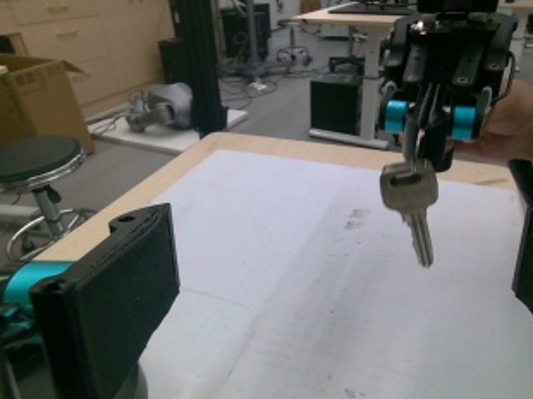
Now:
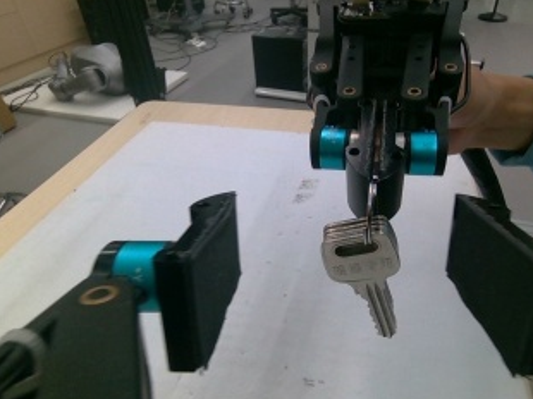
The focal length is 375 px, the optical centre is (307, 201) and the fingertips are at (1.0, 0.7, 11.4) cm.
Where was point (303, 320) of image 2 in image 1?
[348, 336]
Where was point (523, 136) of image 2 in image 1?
out of view
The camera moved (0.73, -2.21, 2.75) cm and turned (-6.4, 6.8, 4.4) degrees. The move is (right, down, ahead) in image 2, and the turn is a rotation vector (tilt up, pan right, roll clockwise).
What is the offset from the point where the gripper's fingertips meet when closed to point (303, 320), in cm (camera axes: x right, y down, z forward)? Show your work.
Match in image 1: (348, 336)
Lens distortion: small
With the camera's turn undone = (348, 336) rotated by (6.4, -6.8, -4.4) degrees = (311, 288)
Shift in y = 288 - 320 = -32 px
Pixels from centre = 288 - 201 = 87 px
Depth = (focal length * move down - pixels from centre * move ahead) / shift = (375 * (-2.21) - 87 * 2.75) / (-32) = (-828.75 - 239.25) / (-32) = -1068 / (-32) = 33.4 cm
Right of the camera = (x - centre x) * depth / focal length = (303 - 307) * 33.4 / 375 = -0.4 cm
Down from the camera = (y - centre y) * depth / focal length = (320 - 201) * 33.4 / 375 = 10.6 cm
From the fingertips = (right, down, depth) - fingertips = (-0.4, 10.6, 33.4) - (1.0, 0.7, 11.4) = (-1.4, 9.9, 22.0) cm
Between the fingers? no
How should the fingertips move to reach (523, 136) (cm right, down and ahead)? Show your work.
Match in image 1: out of view, so can't triangulate
Depth ~ 25.9 cm
Right of the camera = (x - centre x) * depth / focal length = (523 - 307) * 25.9 / 375 = 14.9 cm
Down from the camera = (y - centre y) * depth / focal length = (136 - 201) * 25.9 / 375 = -4.5 cm
From the fingertips = (right, down, depth) - fingertips = (14.9, -4.5, 25.9) - (1.0, 0.7, 11.4) = (13.9, -5.2, 14.5) cm
Between the fingers? no
